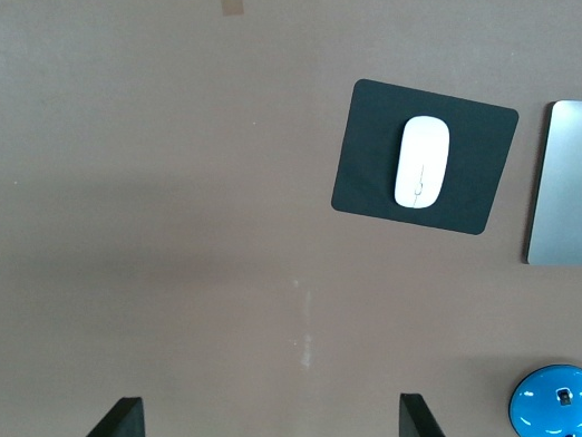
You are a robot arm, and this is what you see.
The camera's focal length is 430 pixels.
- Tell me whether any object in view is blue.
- Yes, one is.
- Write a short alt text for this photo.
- Overhead view of a few items on a plain, mostly empty surface.
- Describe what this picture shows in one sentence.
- A white computer mouse rests on a dark mouse pad on a greyish-brown surface, with part of a flat silver object and a round blue object at the right edge and dark gripper fingers at the bottom.
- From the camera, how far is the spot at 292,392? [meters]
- about 0.627 m
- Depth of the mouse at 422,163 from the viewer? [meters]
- about 0.523 m
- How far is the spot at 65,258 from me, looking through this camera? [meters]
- about 0.575 m
